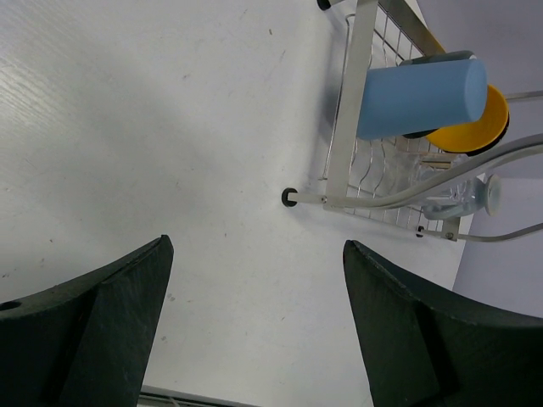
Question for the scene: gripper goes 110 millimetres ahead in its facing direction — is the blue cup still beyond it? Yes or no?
Yes

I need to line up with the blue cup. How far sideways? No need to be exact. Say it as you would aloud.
Right one hundred fifty-two millimetres

